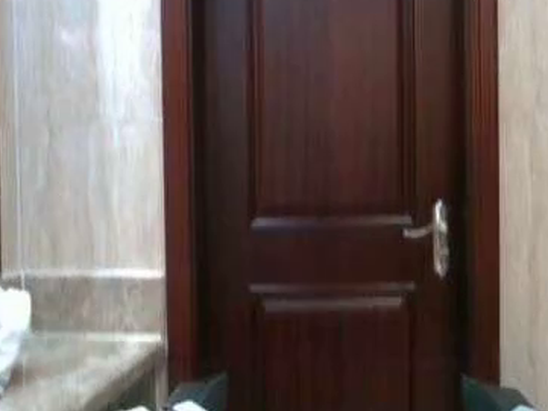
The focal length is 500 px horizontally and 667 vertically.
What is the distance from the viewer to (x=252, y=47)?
1.356 m

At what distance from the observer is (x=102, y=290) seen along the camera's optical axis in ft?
4.162

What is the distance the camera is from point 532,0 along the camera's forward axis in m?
1.179

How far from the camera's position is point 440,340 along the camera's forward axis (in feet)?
4.193

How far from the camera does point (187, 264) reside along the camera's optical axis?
1.244 meters

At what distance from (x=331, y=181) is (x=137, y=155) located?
1.644ft

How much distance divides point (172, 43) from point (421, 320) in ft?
2.733

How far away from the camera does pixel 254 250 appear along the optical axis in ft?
4.411

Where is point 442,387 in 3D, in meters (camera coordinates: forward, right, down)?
(1.275, 0.451, 0.365)

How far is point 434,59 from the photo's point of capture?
50.95 inches

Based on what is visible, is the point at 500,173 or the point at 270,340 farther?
the point at 270,340

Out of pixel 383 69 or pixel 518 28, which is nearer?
pixel 518 28

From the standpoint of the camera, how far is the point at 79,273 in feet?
4.212

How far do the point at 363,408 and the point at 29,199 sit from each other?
3.131ft

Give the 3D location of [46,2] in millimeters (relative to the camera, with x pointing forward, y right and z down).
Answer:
(1322, -572, -386)

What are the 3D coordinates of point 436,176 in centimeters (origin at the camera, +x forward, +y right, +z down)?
(128.8, 43.4, -5.8)

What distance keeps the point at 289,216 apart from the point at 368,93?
32.6cm

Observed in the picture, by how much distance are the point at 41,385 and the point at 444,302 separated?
941 mm

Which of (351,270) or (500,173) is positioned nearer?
(500,173)

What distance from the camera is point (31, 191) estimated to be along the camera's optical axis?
51.62 inches

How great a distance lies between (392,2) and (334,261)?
1.787ft
